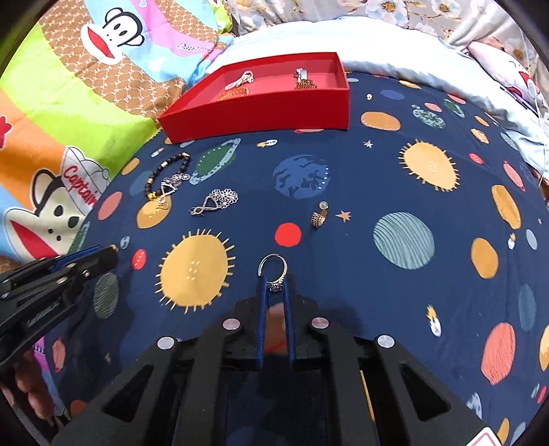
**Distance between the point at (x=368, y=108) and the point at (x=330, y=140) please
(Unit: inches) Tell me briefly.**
The point at (x=330, y=140) lies at a distance from the point at (x=368, y=108) of about 4.0 in.

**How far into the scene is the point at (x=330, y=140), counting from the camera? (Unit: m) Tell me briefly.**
The z-distance from the camera to the point at (x=330, y=140) is 0.203 m.

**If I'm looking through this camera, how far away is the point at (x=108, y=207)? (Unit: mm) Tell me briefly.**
The estimated depth of the point at (x=108, y=207) from the camera is 230 mm.

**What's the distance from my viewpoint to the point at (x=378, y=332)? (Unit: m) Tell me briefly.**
Relative to the camera, the point at (x=378, y=332) sits at a depth of 0.108 m.

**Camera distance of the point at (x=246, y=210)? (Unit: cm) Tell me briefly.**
Seen from the camera, the point at (x=246, y=210) lies at a depth of 17.5 cm.

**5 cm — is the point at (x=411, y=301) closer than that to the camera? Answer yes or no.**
No.

